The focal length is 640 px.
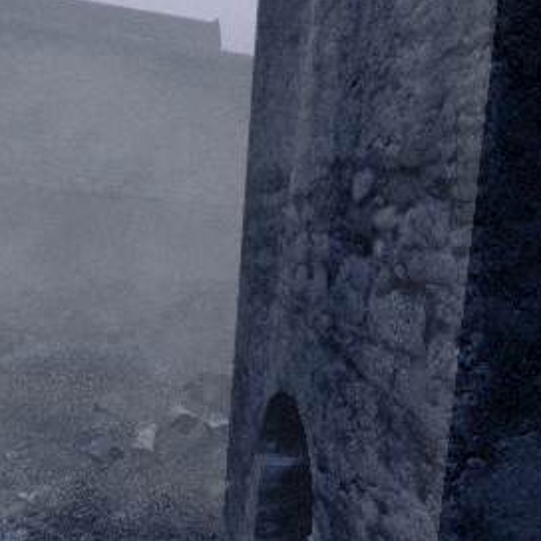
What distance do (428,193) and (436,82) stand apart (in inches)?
14.3

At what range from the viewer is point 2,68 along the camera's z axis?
23939 mm

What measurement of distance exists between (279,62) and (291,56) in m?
0.30

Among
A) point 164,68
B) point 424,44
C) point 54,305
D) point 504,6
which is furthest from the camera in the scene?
point 164,68

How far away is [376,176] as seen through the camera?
254 centimetres

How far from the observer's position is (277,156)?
4.14 m

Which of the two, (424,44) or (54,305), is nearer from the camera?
(424,44)

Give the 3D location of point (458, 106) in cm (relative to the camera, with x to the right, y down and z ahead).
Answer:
(59, -50, 195)

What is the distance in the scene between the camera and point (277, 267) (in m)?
4.00

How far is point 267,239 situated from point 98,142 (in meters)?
19.4

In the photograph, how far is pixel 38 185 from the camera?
20.5m

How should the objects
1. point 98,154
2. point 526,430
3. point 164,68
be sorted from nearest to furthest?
point 526,430, point 98,154, point 164,68

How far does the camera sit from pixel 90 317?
13.1 m

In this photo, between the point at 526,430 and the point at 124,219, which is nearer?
the point at 526,430

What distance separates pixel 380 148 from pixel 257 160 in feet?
7.47

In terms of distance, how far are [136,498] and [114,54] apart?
23198mm

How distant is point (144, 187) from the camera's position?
2150cm

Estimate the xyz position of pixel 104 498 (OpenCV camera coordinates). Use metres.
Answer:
(-1.35, 1.90, 5.33)

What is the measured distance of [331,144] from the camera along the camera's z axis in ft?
10.2

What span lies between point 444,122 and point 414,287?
0.55 m

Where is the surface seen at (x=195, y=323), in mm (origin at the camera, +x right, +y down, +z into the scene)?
(-1619, 1225, 14569)

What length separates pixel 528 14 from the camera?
1.80m

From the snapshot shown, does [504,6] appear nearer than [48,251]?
Yes
